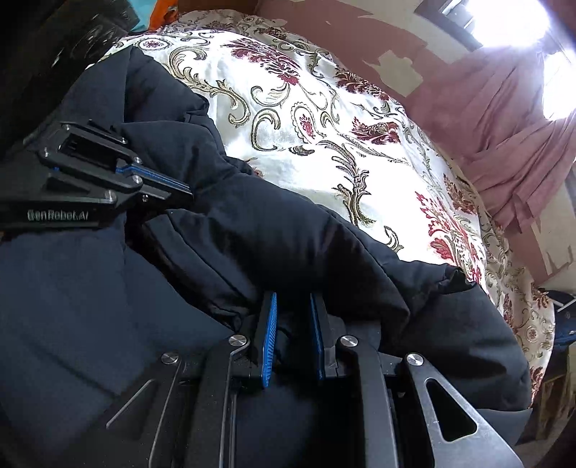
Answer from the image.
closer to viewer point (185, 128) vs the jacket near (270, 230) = jacket near (270, 230)
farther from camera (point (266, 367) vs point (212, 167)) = point (212, 167)
